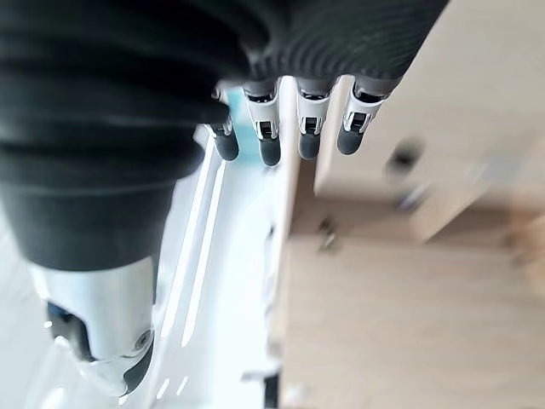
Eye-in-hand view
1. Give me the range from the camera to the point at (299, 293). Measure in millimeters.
The camera is 663 mm from the point at (299, 293).
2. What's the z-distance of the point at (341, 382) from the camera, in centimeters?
Somewhere near 61.8 cm.
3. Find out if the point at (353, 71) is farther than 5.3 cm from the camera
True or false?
True
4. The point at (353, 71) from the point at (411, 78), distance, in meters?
Estimated: 0.317 m.
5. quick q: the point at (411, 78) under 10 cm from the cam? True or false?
False
